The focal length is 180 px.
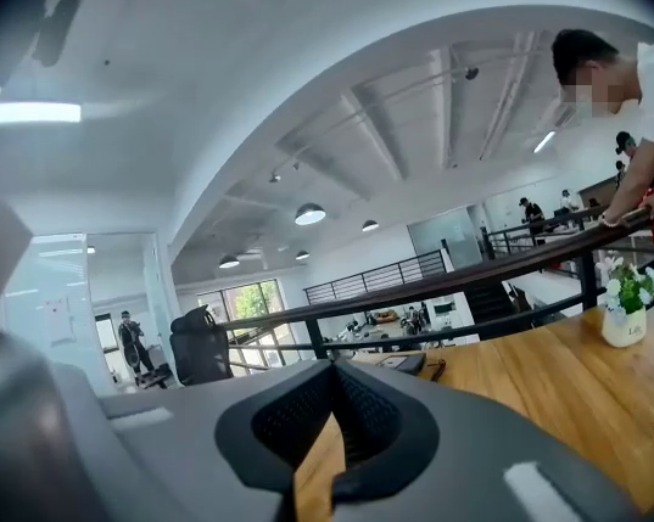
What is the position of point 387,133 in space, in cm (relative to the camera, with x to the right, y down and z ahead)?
(129.0, -279.1, 342.7)

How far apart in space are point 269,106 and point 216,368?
164.9 cm

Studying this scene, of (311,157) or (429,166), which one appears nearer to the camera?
(311,157)

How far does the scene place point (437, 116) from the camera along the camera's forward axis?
2.907 meters

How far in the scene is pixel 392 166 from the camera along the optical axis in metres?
4.587

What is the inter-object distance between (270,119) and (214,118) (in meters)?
0.995

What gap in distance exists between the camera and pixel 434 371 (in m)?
0.428

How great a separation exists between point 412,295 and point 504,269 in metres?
0.354

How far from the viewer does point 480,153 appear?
4.162m

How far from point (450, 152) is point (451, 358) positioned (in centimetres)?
591.3

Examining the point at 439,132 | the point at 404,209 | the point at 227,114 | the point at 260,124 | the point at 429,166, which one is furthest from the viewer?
the point at 404,209

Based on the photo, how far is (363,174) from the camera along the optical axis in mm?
4886

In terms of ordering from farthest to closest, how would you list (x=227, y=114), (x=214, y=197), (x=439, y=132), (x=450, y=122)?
(x=439, y=132)
(x=450, y=122)
(x=214, y=197)
(x=227, y=114)

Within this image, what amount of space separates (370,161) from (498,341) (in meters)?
4.837

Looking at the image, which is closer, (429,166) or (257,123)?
(257,123)

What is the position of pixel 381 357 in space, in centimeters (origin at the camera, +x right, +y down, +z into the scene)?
(20.5, 36.2, 62.1)

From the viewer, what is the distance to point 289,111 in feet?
3.188

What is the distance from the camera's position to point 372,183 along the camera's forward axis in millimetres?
5404

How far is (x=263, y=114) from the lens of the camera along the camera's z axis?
99.9cm

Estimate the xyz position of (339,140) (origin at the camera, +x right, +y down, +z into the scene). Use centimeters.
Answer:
(23.0, -245.1, 336.0)

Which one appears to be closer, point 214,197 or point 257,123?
point 257,123

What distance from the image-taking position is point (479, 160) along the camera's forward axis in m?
4.407

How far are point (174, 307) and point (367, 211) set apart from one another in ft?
20.175
